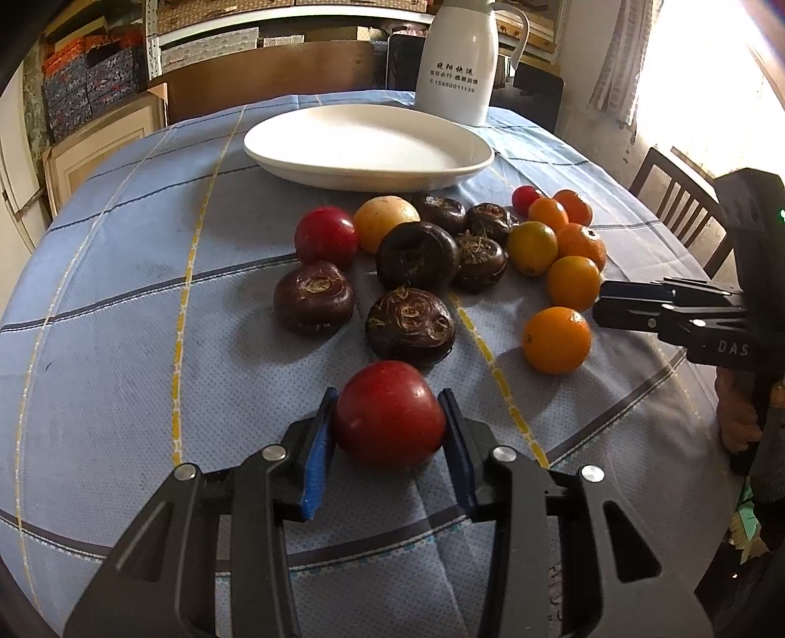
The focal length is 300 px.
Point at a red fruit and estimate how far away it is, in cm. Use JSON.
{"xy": [388, 424], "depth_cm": 8.9}
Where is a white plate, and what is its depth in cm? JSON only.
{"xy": [339, 147], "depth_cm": 28.9}
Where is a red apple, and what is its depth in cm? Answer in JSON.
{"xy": [524, 196], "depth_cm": 24.0}
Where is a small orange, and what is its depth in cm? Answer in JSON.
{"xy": [557, 337], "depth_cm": 13.0}
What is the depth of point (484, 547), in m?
0.092
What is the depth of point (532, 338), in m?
0.139
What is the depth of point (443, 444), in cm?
10.0
